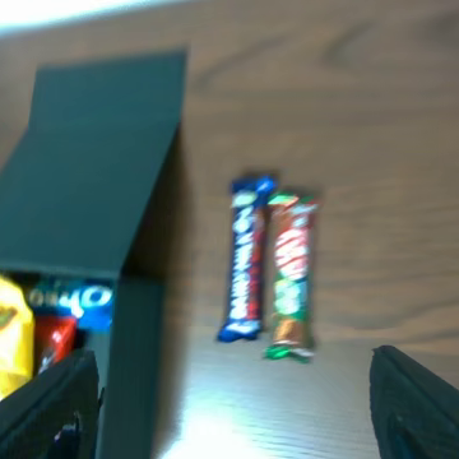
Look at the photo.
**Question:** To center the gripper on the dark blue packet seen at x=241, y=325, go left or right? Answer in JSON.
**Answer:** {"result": "right"}

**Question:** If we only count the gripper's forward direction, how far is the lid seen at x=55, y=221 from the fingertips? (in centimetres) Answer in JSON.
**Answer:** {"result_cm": 28.0}

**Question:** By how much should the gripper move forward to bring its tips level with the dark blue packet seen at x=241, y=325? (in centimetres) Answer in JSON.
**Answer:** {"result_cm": 21.7}

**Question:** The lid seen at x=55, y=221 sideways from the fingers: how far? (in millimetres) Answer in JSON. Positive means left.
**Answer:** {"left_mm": 163}

